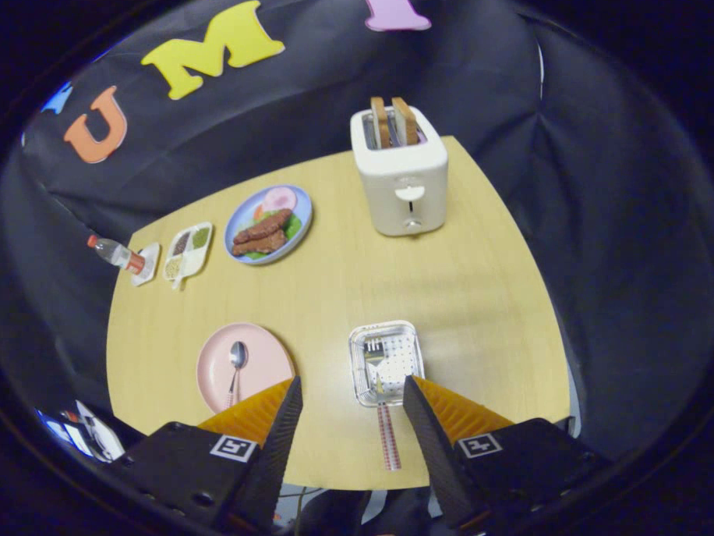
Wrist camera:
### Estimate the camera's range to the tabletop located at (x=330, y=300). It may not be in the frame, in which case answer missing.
39.5 cm

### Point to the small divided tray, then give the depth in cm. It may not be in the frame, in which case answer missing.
(x=189, y=252), 49.8 cm

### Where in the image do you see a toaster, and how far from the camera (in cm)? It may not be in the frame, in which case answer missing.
(x=401, y=175), 27.7 cm

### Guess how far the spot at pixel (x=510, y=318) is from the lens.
31.1 cm

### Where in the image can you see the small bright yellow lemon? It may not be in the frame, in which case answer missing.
missing

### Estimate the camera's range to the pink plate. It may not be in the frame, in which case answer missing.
35.5 cm

